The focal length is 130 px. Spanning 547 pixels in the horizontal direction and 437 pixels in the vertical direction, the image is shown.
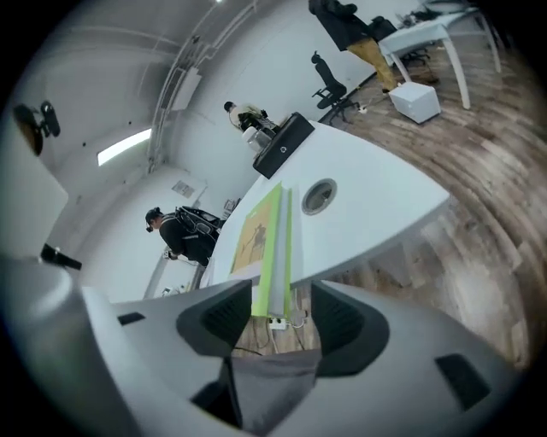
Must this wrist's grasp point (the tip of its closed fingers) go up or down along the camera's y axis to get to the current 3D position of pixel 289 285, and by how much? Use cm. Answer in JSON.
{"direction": "down", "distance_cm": 3.8}

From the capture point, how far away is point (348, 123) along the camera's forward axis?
1667 millimetres

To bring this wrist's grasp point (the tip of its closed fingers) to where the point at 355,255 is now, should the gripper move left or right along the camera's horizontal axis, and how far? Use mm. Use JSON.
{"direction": "right", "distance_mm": 83}

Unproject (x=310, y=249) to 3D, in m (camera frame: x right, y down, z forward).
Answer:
(0.043, 0.043, 0.166)

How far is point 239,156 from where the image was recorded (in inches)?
130.84

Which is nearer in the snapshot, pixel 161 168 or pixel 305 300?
pixel 305 300

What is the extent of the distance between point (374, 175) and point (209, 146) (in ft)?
13.328

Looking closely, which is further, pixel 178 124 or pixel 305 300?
pixel 178 124

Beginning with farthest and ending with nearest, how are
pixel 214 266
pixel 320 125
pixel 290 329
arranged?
pixel 290 329, pixel 214 266, pixel 320 125

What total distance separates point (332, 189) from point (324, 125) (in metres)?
0.292

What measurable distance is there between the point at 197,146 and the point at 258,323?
13.893 feet

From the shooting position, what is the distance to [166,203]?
2.679 m

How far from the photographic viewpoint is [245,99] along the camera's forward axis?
232.7cm

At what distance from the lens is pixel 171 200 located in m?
2.823

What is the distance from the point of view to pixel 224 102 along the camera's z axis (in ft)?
7.678

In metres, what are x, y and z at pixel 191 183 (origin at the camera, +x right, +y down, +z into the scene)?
(-2.707, -1.064, 3.524)

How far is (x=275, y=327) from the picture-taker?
38.34 inches

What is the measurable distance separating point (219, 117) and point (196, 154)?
4.315ft

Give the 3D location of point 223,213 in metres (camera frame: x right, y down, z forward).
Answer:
(-1.705, -0.125, 3.821)

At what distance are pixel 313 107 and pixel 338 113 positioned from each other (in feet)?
2.451

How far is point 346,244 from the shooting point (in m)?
0.127

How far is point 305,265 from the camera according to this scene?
0.159 m

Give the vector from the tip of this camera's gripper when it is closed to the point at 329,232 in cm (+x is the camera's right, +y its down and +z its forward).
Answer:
(7.1, -3.5, 4.8)

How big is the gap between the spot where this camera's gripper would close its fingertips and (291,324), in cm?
114.8

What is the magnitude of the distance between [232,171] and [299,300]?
372.8cm

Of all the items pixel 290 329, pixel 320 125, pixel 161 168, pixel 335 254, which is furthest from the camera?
pixel 161 168

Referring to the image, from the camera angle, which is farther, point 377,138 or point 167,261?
point 167,261
